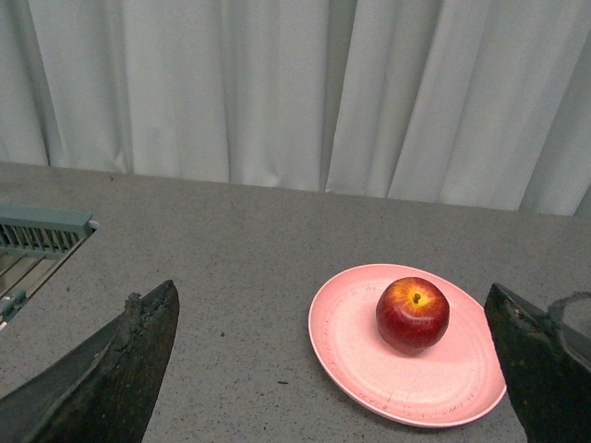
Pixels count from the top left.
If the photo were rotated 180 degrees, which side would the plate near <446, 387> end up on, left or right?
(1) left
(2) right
(1) left
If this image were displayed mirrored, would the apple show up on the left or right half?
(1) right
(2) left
(2) left
